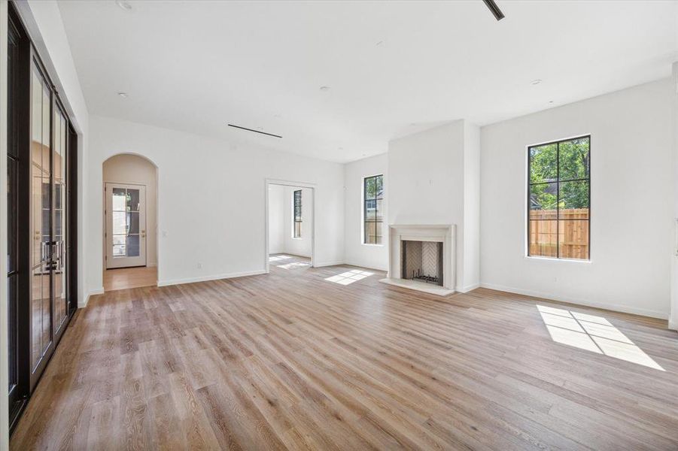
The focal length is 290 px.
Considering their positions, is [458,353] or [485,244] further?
[485,244]

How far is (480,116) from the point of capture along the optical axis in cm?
501

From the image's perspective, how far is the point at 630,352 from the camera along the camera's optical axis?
9.08 feet

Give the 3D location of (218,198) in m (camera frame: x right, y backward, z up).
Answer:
(-2.67, -6.33, 0.59)

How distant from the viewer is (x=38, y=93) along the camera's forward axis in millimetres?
2303

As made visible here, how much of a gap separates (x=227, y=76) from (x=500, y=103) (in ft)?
13.2

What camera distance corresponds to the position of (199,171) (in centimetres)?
609

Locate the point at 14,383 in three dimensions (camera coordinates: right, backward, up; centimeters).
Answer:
(-217, -191, -106)

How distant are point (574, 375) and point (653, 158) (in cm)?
339

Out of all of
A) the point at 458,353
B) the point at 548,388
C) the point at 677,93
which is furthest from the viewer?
the point at 677,93

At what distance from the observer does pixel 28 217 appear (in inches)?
77.5

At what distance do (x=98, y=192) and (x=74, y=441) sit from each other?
15.2ft

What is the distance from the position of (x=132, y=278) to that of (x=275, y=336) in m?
5.08

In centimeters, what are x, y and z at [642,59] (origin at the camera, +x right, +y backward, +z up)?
(346, -326, 190)

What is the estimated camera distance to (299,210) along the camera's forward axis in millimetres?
11109

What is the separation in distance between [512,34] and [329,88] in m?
2.16

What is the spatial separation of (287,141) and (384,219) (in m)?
3.24

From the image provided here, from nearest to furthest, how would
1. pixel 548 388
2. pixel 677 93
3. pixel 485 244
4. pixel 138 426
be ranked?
pixel 138 426, pixel 548 388, pixel 677 93, pixel 485 244

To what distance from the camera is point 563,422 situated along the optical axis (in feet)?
5.89

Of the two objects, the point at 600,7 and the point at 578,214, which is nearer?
the point at 600,7

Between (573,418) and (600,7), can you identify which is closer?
(573,418)

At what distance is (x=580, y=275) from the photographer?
4.39 meters

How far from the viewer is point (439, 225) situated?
5402 millimetres
